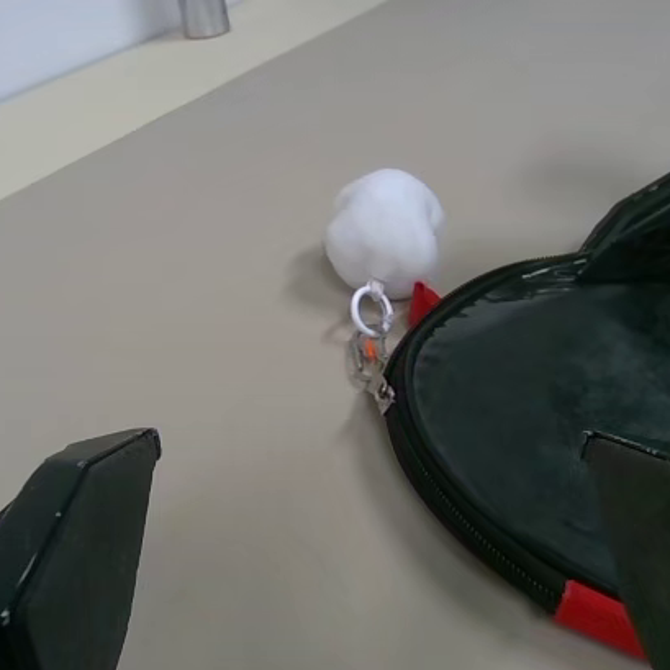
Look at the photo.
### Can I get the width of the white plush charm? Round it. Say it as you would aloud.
five centimetres

